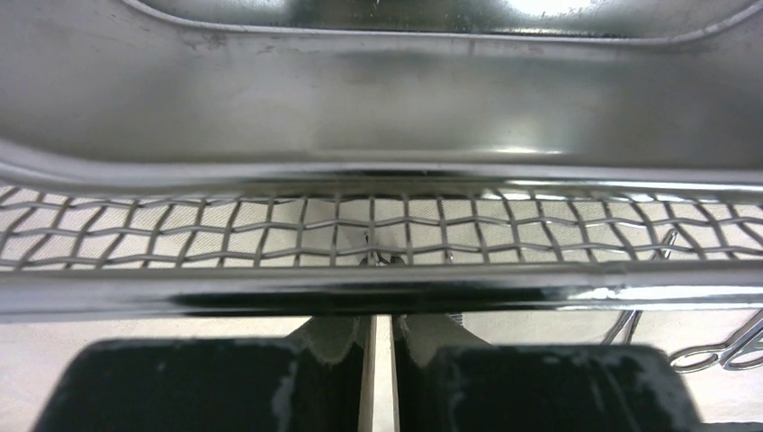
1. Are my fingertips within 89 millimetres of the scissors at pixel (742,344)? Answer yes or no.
No.
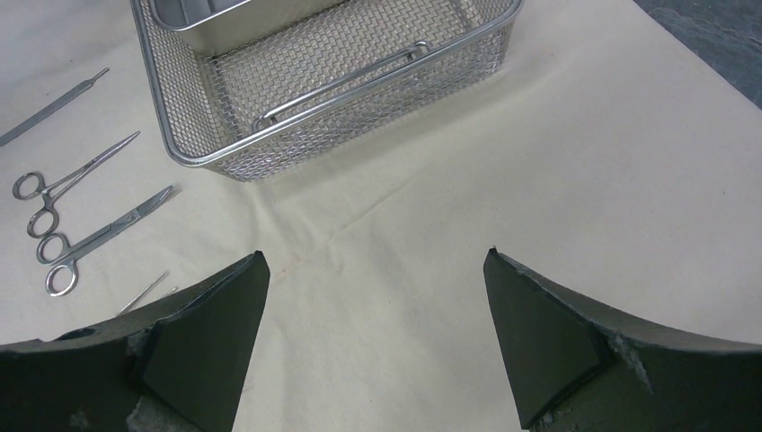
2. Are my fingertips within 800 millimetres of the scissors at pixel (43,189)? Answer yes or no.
Yes.
